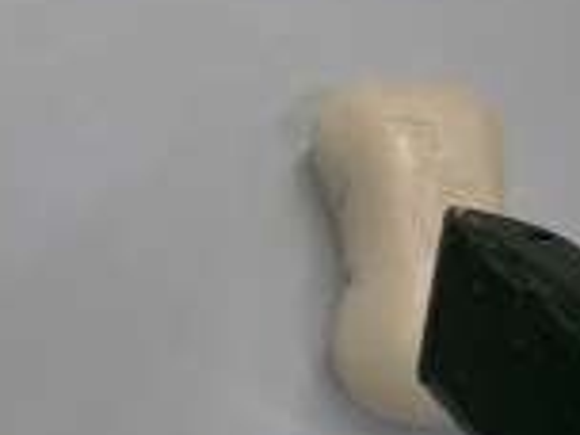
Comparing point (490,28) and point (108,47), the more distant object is point (490,28).
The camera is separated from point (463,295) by 10.6 centimeters.
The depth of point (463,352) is 10.6 centimeters.
